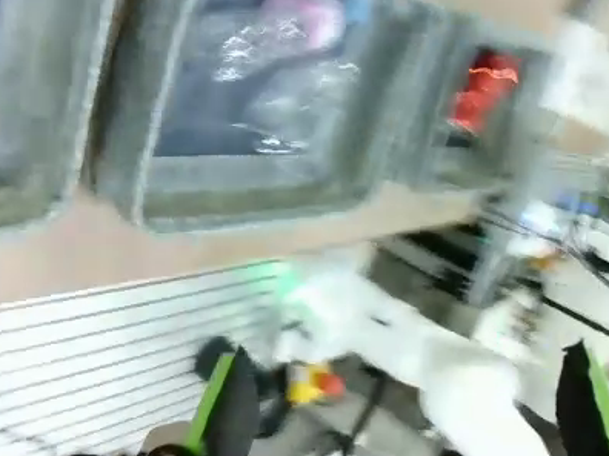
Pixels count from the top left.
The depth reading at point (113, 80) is 361 mm.
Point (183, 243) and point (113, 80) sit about 193 mm from each other.
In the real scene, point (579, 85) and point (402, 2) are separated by 1387 mm, point to point.
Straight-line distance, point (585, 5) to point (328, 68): 1436 mm.
